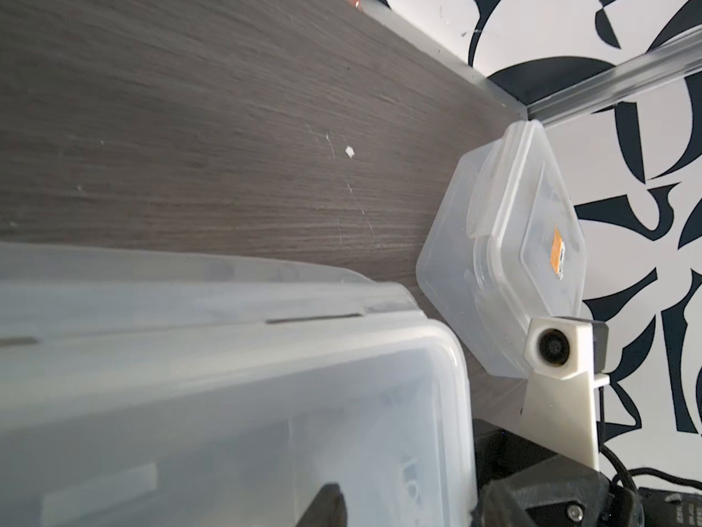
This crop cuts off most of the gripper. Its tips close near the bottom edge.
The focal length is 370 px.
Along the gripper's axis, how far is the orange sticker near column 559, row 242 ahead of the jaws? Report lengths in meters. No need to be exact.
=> 0.25 m
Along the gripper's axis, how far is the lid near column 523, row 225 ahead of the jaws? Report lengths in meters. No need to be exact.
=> 0.21 m
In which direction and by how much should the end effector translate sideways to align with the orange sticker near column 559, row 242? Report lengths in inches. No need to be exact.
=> right 5 in
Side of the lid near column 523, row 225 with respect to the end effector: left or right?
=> right
